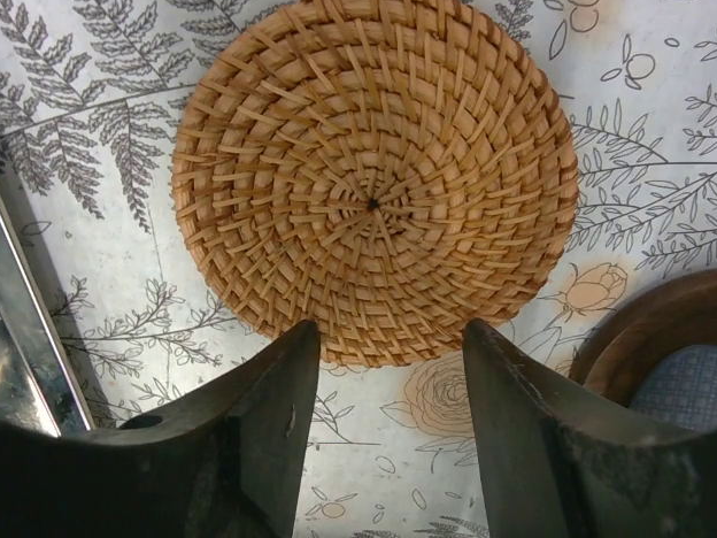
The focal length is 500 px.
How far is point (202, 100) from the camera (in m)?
0.118
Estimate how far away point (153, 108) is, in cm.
12.4
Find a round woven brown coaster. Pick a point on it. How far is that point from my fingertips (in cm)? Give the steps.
Where the fingertips would meet: pixel (390, 329), depth ≈ 14.9 cm
Round woven brown coaster: pixel (376, 170), depth ≈ 12.7 cm
Ahead = object depth - fingertip depth = 12.7 - 14.9 = -2.2 cm
Right of the fingertips ≈ -0.4 cm
Down from the fingertips ≈ -4.3 cm
Distance = √(ahead² + right² + down²) = √((-2.2)² + (-0.4)² + (-4.3)²) = 4.8 cm
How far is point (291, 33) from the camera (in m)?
0.113
